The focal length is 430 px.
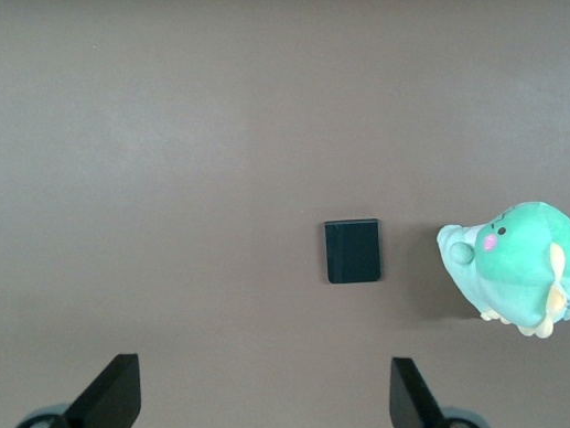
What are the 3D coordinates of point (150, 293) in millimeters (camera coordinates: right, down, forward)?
(-192, 115, 616)

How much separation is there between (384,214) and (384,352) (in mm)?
192

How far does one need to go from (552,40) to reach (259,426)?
0.66 metres

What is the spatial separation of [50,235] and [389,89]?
52.3cm

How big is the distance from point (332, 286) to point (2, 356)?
0.50 m

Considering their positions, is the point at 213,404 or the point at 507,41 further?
the point at 213,404

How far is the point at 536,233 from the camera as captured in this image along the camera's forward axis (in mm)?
394

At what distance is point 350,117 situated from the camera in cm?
57.4

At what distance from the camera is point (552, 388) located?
1.865 ft

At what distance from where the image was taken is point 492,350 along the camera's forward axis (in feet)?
1.88

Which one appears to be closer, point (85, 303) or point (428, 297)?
point (428, 297)

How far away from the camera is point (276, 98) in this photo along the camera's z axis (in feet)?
1.91

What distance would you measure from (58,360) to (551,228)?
0.67 meters

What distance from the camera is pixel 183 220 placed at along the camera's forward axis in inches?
23.81

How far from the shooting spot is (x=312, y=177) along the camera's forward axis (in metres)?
0.58

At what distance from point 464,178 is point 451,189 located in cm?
2.3

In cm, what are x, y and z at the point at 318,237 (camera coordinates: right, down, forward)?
(4.6, 3.3, 58.8)

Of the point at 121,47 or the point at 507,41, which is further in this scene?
the point at 121,47

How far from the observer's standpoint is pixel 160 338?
61.9 cm

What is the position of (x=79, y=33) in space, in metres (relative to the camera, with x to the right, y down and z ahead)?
(-0.289, -0.254, 0.604)

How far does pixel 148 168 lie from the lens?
0.60 m
